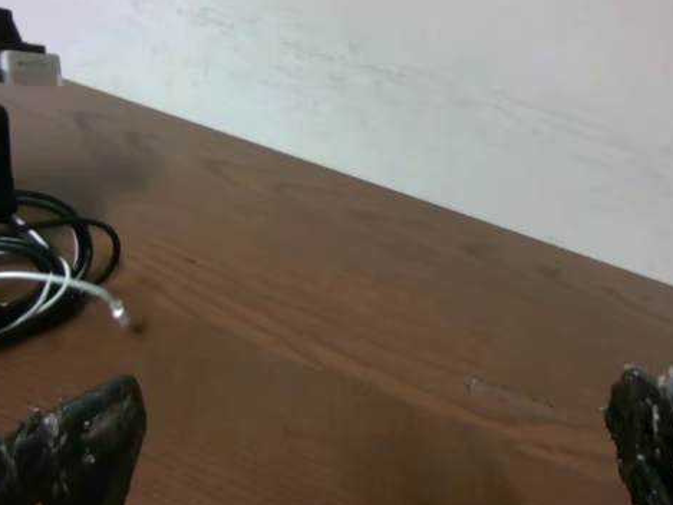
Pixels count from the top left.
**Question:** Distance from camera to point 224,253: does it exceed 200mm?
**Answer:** Yes

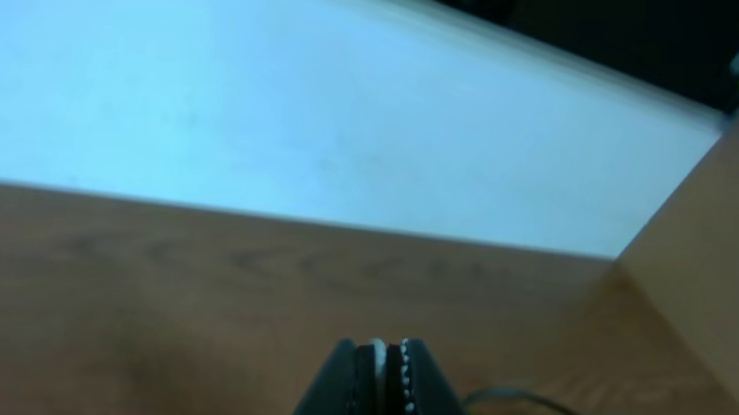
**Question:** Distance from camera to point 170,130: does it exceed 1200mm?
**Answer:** No

